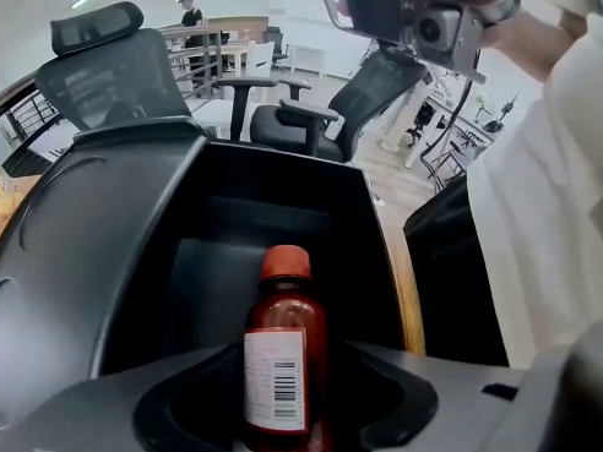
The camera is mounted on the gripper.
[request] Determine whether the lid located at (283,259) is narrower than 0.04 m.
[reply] yes
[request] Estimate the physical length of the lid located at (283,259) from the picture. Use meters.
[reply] 0.025 m
